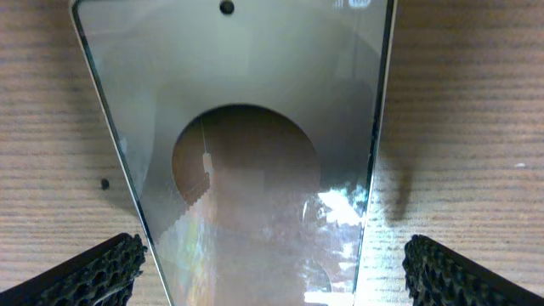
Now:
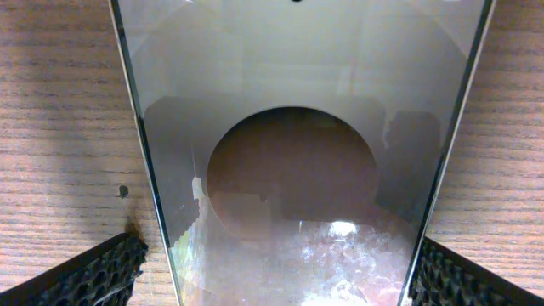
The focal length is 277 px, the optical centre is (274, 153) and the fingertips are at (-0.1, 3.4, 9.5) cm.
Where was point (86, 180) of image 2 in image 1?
[72, 175]
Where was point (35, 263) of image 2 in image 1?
[35, 250]
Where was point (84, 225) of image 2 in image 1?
[74, 215]
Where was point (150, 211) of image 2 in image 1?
[131, 201]
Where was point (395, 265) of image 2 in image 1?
[347, 240]
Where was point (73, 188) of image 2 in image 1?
[61, 182]
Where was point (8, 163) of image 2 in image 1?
[4, 163]
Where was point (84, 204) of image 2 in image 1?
[72, 196]
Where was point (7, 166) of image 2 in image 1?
[4, 165]
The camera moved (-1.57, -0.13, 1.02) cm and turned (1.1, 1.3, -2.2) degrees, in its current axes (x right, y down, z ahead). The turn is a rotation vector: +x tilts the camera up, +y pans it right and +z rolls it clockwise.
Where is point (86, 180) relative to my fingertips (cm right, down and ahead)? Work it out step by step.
In image 1: (72, 175)
Lens distortion: small
With the camera's turn undone = (72, 175) rotated by (-1.1, -1.3, 2.2) degrees = (61, 173)
Parallax in x = 61 - 86 = -25 px
Pixels from centre = 61 - 274 = -213 px
Depth = (focal length × move right - pixels from centre × move ahead) / parallax = (277 × (-1.57) - (-213) × 1.02) / (-25) = (-434.89 - (-217.26)) / (-25) = -217.63 / (-25) = 8.7 cm
Right of the camera = (x - centre x) × depth / focal length = (86 - 274) × 8.7 / 277 = -5.9 cm
Down from the camera = (y - centre y) × depth / focal length = (180 - 153) × 8.7 / 277 = 0.8 cm
From the fingertips = (right, down, depth) - fingertips = (-5.9, 0.8, 8.7) - (-0.1, 3.4, 9.5) = (-5.8, -2.6, -0.8) cm
Between the fingers? no
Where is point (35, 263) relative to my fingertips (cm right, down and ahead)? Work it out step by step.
In image 1: (35, 250)
Lens distortion: small
With the camera's turn undone = (35, 250) rotated by (-1.1, -1.3, 2.2) degrees = (18, 248)
Parallax in x = 18 - 35 = -17 px
Pixels from centre = 18 - 274 = -256 px
Depth = (focal length × move right - pixels from centre × move ahead) / parallax = (277 × (-1.57) - (-256) × 1.02) / (-17) = (-434.89 - (-261.12)) / (-17) = -173.77 / (-17) = 10.2 cm
Right of the camera = (x - centre x) × depth / focal length = (35 - 274) × 10.2 / 277 = -8.8 cm
Down from the camera = (y - centre y) × depth / focal length = (263 - 153) × 10.2 / 277 = 4.1 cm
From the fingertips = (right, down, depth) - fingertips = (-8.8, 4.1, 10.2) - (-0.1, 3.4, 9.5) = (-8.7, 0.7, 0.7) cm
Between the fingers? no
